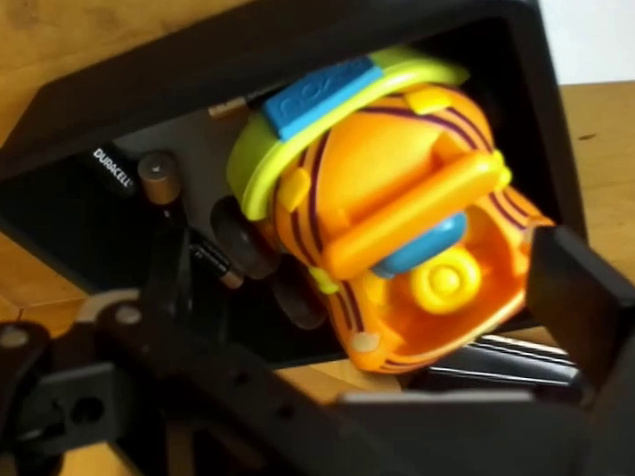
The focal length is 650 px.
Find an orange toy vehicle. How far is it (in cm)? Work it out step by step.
Position in the image: (369, 175)
Edge pixels: (299, 259), (494, 148)
Size in the image = sqrt((494 - 299)^2 + (259 - 148)^2) = 224 px
Actual size ≈ 5.8 cm
Depth = focal length * actual size / size in the image = 650 * 5.8 / 224 = 16.8 cm
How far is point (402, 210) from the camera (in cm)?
15.9
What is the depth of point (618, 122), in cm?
24.0
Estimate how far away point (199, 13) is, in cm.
20.4
